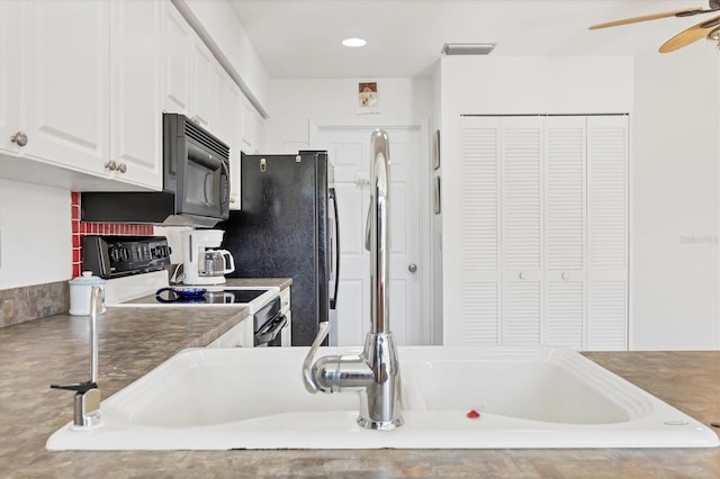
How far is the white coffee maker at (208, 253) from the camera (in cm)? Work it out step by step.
Edges: (207, 229), (207, 285)
Physical size ≈ 27.9 cm
Apparent size = 285 - 229 = 56 px
Focal length ≈ 550 px
Distance from the camera = focal length * physical size / apparent size = 550 * 27.9 / 56 = 274.0 cm
